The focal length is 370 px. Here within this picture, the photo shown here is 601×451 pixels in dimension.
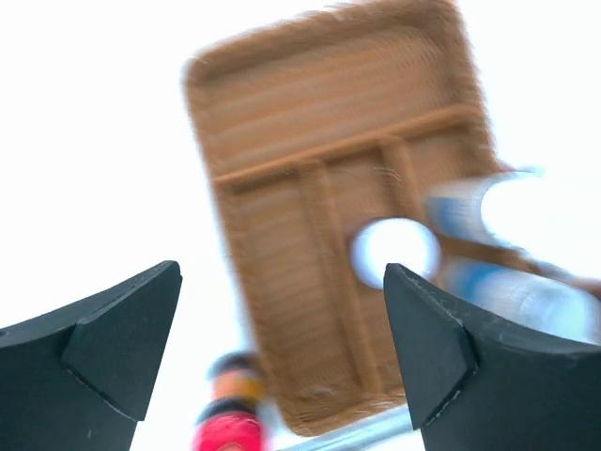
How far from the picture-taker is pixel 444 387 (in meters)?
0.089

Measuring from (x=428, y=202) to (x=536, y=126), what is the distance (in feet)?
0.540

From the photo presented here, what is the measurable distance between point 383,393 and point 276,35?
0.369 metres

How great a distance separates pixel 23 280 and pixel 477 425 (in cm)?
45.7

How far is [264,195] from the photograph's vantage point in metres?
0.401

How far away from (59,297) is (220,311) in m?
0.174

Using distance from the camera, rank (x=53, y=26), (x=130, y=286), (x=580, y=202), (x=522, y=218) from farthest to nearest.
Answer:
(x=580, y=202)
(x=53, y=26)
(x=522, y=218)
(x=130, y=286)

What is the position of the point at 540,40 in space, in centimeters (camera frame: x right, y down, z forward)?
(28.7, -21.9, 42.4)

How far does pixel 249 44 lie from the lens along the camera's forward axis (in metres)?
0.341

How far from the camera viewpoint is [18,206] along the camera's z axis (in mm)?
387

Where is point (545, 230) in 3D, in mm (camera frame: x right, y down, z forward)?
(187, 1, 271)

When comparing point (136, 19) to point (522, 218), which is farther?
point (136, 19)

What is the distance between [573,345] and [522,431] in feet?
0.066

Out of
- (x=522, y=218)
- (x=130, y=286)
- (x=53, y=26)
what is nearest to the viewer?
(x=130, y=286)

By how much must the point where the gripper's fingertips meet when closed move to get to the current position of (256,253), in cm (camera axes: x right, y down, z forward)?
(-3.5, 1.0, 25.4)

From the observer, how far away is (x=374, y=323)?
0.420 metres

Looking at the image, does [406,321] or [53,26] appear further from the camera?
[53,26]

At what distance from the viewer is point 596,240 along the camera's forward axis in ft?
1.462

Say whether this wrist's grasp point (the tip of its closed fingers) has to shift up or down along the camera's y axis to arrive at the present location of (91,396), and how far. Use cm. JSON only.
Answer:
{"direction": "down", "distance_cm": 2.3}

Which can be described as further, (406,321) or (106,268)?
(106,268)

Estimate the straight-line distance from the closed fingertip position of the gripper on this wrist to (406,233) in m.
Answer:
0.199

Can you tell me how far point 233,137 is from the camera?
0.394 m

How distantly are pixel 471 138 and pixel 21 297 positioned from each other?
515 mm

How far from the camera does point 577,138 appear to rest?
43.5cm

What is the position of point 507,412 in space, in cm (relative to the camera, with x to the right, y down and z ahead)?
(3.8, 3.2, 6.4)

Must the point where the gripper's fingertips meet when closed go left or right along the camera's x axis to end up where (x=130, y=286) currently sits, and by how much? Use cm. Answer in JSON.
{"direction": "left", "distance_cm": 4.5}

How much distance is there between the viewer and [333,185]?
40.7 cm
